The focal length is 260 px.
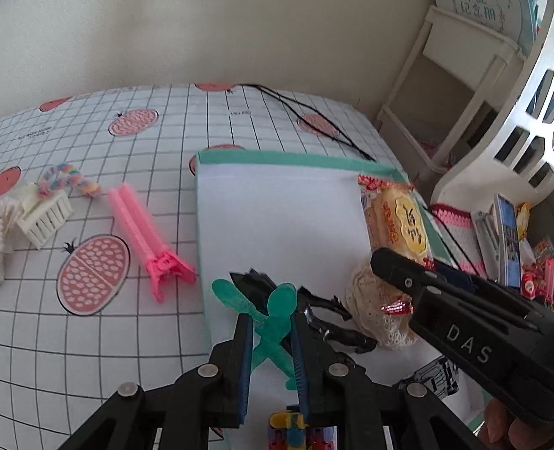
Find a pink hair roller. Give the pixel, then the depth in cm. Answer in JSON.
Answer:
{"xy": [139, 226], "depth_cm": 17.1}

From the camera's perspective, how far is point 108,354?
0.425 feet

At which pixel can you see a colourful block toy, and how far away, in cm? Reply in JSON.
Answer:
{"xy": [300, 442], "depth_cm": 9.7}

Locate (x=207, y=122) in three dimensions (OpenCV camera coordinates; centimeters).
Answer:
(-8.7, -13.2, 30.7)

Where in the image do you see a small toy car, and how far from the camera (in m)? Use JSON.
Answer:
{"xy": [435, 379], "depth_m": 0.144}

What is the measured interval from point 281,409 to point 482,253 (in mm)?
365

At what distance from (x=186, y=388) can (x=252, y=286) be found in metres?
0.097

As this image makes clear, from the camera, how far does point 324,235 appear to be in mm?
232

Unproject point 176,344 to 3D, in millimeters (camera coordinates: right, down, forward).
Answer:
(-66, 77, 148)

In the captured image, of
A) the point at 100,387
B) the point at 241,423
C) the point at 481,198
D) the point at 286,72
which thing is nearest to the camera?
the point at 241,423

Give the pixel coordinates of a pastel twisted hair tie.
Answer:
[67, 180]

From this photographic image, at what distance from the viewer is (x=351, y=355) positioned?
16.8cm

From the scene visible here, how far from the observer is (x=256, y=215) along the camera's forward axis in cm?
22.7

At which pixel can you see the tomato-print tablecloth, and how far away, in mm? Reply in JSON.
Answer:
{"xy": [58, 345], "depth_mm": 119}

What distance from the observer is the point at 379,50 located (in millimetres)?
409

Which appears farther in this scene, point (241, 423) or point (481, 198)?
point (481, 198)

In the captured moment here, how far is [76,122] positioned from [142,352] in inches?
13.02

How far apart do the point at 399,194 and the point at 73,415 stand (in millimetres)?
273

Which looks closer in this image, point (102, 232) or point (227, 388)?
point (227, 388)

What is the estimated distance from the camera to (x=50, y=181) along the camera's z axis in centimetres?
14.5

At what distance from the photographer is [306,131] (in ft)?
1.138

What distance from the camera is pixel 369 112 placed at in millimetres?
533
